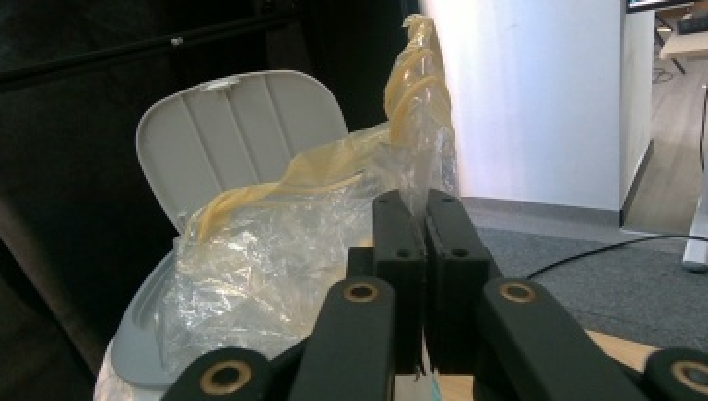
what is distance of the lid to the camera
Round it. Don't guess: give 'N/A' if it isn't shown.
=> About 34 cm.
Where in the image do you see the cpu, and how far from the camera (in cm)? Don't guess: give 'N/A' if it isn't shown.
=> N/A
